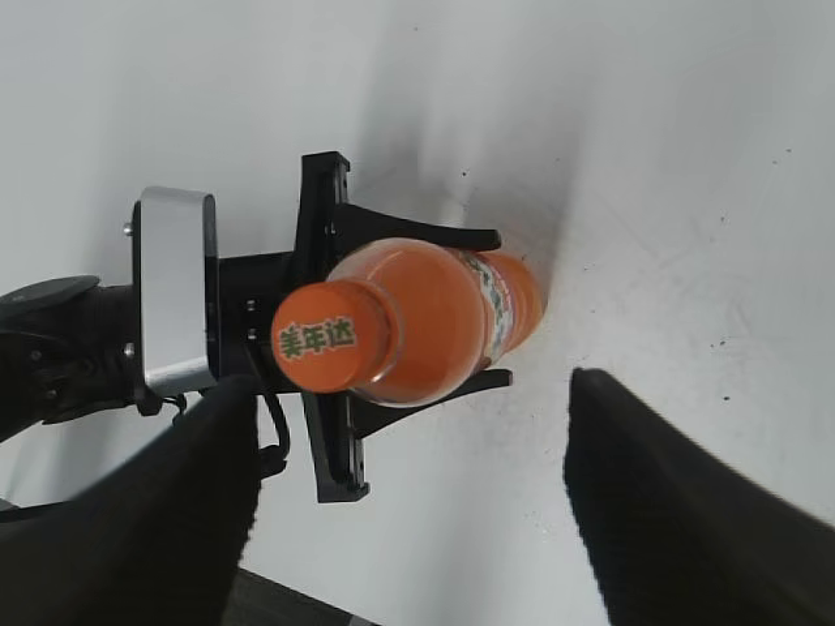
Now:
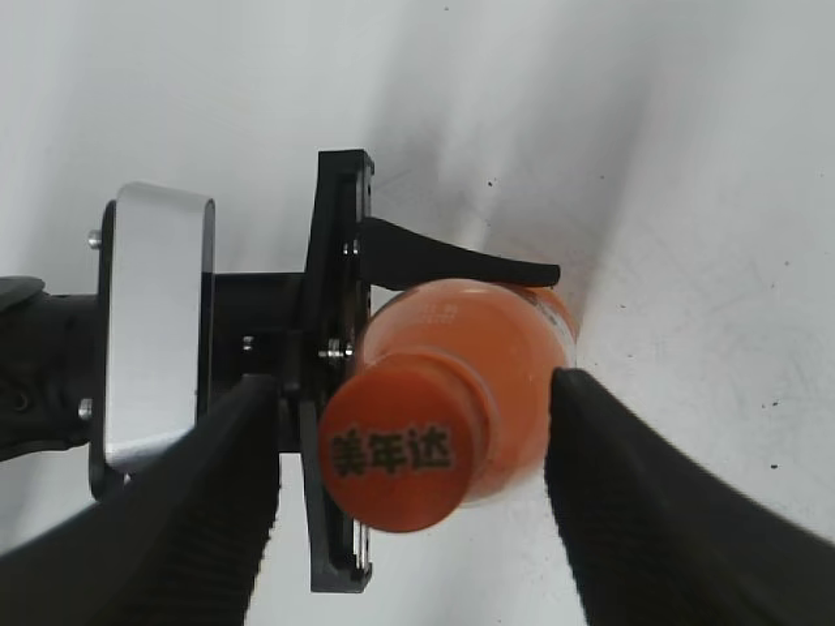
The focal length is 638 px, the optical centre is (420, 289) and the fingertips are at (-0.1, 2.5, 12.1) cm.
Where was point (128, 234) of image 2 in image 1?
[149, 224]
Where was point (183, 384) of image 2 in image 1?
[195, 325]
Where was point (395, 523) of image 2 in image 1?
[322, 382]
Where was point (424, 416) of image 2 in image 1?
[335, 313]
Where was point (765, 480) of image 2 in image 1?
[718, 411]
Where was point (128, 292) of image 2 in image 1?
[152, 264]
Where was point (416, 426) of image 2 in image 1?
[330, 319]
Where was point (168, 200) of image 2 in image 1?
[176, 197]
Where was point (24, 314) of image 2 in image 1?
[84, 302]
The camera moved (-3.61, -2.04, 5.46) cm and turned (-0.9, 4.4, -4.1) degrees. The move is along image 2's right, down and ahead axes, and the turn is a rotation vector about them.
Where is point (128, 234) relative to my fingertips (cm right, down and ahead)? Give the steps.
In image 1: (149, 224)
Lens distortion: small
Without the rotation = (149, 224) rotated by (0.9, -4.4, 4.1) degrees = (95, 190)
Parallax in y = 190 - 234 = -44 px
Pixels from centre = 190 - 289 = -99 px
Depth = (focal length · move down - pixels from centre · move ahead) / parallax = (638 · (-2.04) - (-99) · 5.46) / (-44) = (-1301.52 - (-540.54)) / (-44) = -760.98 / (-44) = 17.3 cm
Right of the camera = (x - centre x) · depth / focal length = (128 - 420) · 17.3 / 638 = -7.9 cm
Down from the camera = (y - centre y) · depth / focal length = (234 - 289) · 17.3 / 638 = -1.5 cm
Offset = (right, down, depth) - fingertips = (-7.9, -1.5, 17.3) - (-0.1, 2.5, 12.1) = (-7.8, -4.0, 5.2) cm
Is that point where the fingertips would close? no
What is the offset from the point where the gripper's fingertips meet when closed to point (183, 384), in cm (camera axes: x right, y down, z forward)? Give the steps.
In image 1: (195, 325)
Lens distortion: small
Without the rotation = (195, 325) rotated by (0.9, -4.4, 4.1) degrees = (137, 297)
Parallax in y = 297 - 384 = -87 px
Pixels from centre = 297 - 289 = 8 px
Depth = (focal length · move down - pixels from centre · move ahead) / parallax = (638 · (-2.04) - 8 · 5.46) / (-87) = (-1301.52 - 43.68) / (-87) = -1345.2 / (-87) = 15.5 cm
Right of the camera = (x - centre x) · depth / focal length = (183 - 420) · 15.5 / 638 = -5.8 cm
Down from the camera = (y - centre y) · depth / focal length = (384 - 289) · 15.5 / 638 = 2.3 cm
Offset = (right, down, depth) - fingertips = (-5.8, 2.3, 15.5) - (-0.1, 2.5, 12.1) = (-5.7, -0.2, 3.4) cm
Is that point where the fingertips would close? no
